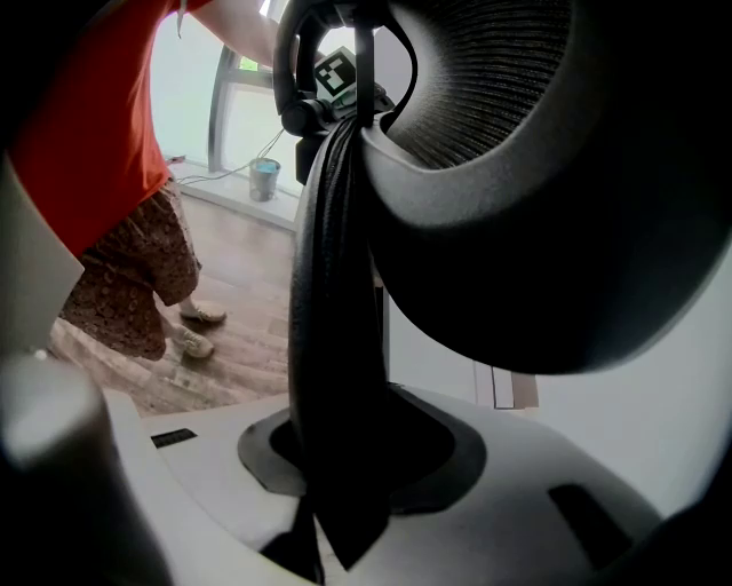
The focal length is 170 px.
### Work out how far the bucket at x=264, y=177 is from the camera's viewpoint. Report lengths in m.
About 1.021 m

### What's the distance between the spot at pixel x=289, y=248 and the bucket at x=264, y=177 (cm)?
About 57.4 cm

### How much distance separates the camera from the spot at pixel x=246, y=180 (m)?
About 1.171 m

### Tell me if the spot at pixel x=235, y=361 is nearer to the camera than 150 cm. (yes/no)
Yes

